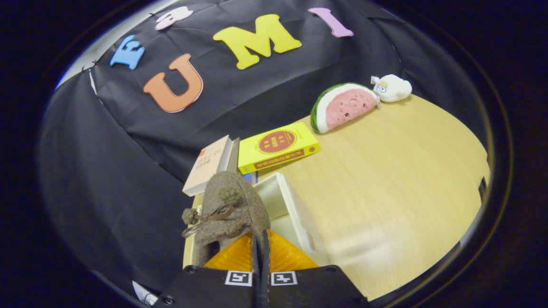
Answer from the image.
Q: How long is the yellow box please?
1: 58 mm 2: 163 mm 3: 97 mm 4: 274 mm
A: 4
Q: What distance separates the watermelon plush seen at (347, 99) from the yellow box seen at (286, 143)?
1: 457 mm 2: 291 mm 3: 1122 mm 4: 716 mm
A: 2
